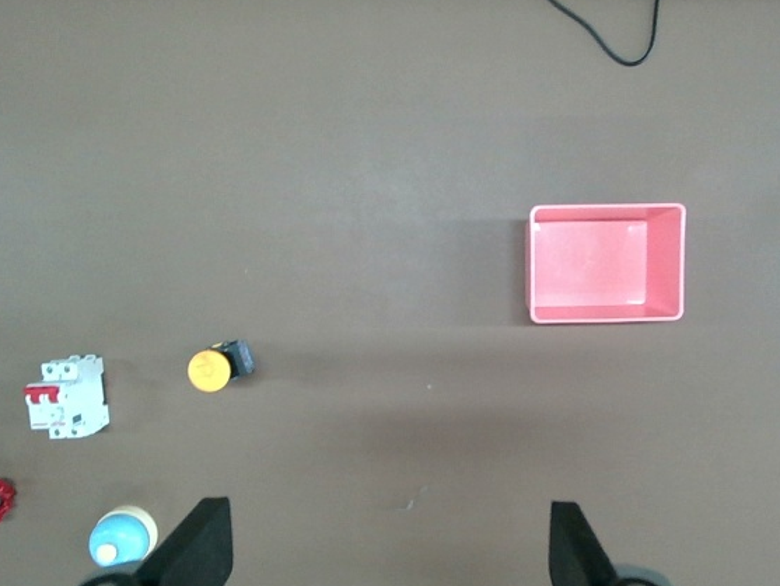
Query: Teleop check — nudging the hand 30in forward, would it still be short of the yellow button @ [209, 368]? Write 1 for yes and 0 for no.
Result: 0
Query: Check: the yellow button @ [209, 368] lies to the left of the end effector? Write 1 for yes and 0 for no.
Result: 1
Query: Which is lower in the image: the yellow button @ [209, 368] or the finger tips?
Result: the finger tips
